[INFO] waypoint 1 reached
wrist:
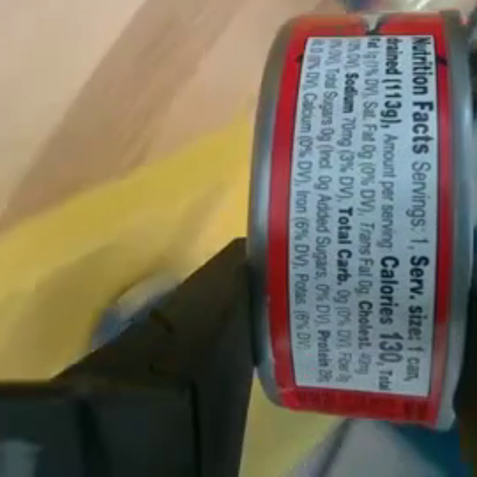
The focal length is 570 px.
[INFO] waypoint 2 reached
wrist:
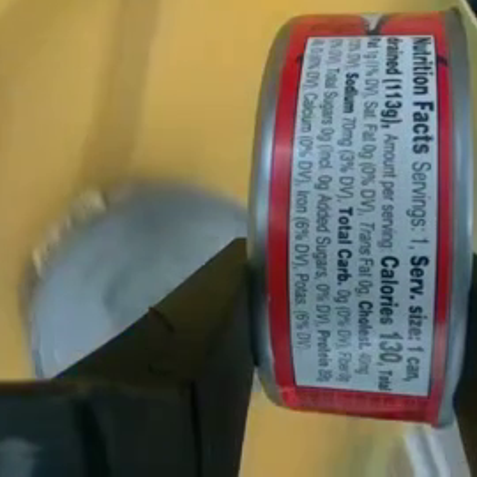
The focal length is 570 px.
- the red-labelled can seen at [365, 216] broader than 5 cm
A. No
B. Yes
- A
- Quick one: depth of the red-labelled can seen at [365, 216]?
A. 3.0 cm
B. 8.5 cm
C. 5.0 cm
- B
